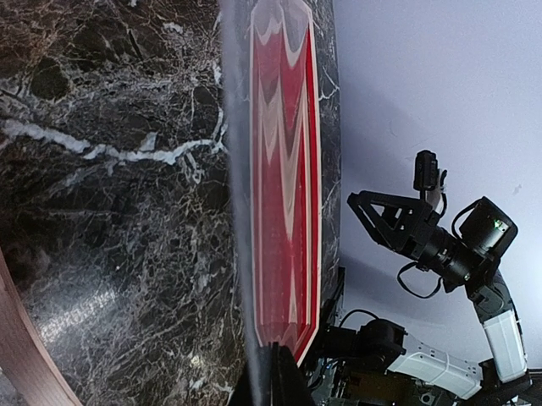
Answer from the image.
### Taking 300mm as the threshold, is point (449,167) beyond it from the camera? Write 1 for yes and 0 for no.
1

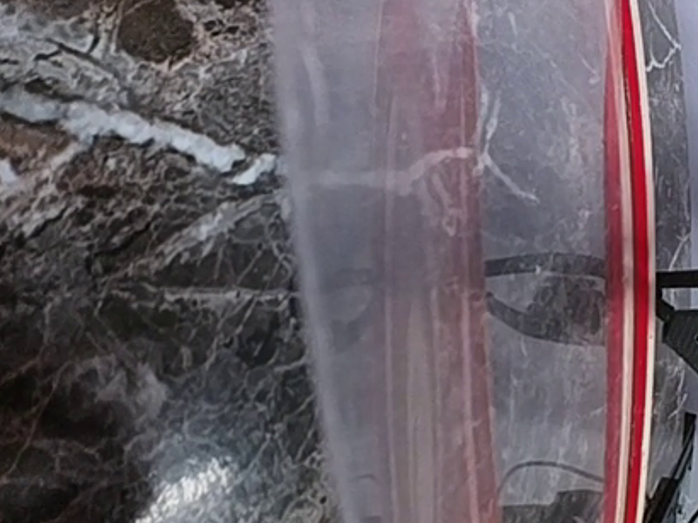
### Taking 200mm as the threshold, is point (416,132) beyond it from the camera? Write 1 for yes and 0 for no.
0

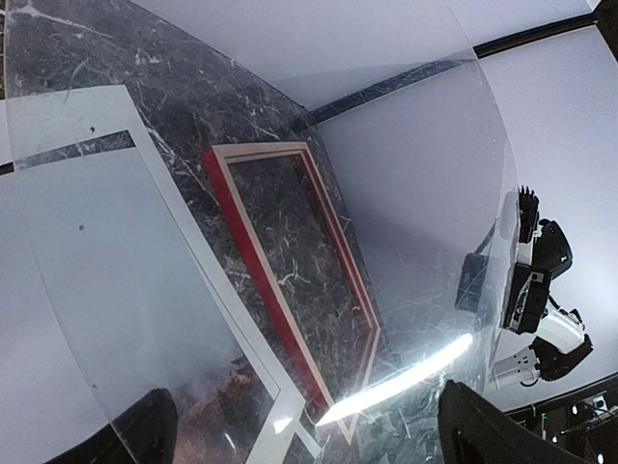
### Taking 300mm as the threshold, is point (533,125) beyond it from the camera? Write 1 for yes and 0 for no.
1

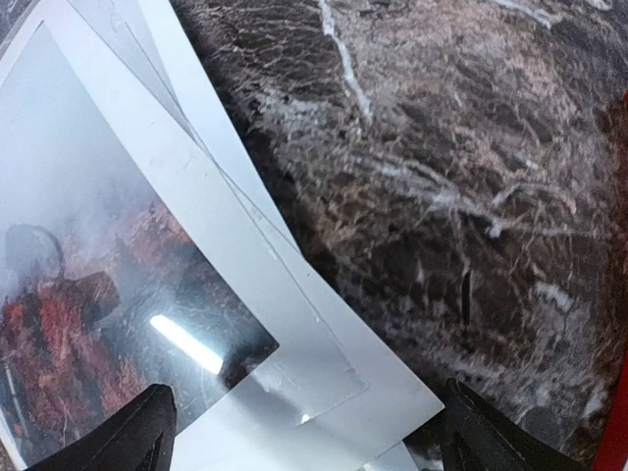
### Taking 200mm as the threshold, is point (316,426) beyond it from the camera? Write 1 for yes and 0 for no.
0

